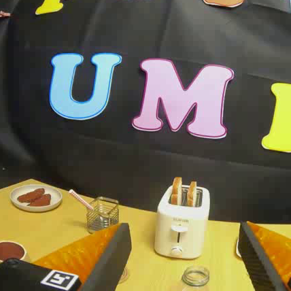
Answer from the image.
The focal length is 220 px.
> distance the point at (23, 124) and the striped straw at (78, 198)
65.8 cm
> In this image, which is closer: the point at (78, 12) or the white toaster at (182, 223)?
the white toaster at (182, 223)
> So how far away from us is the point at (194, 215) in this picture?
46.0 cm
> Compare the striped straw at (78, 198) with the white plate at (36, 198): which one is closer to the camera?
the striped straw
> Estimate the distance between the camera and the point at (36, 210).
65.6 cm
> Tell me which of the point at (274, 165) and the point at (23, 124) is more distant from the lens.
the point at (23, 124)
> Judging from the image, how far is the white plate at (36, 198) from the white toaster at (182, 223)?
54.8 cm
> distance from camera to the point at (268, 120)?
71.4 cm
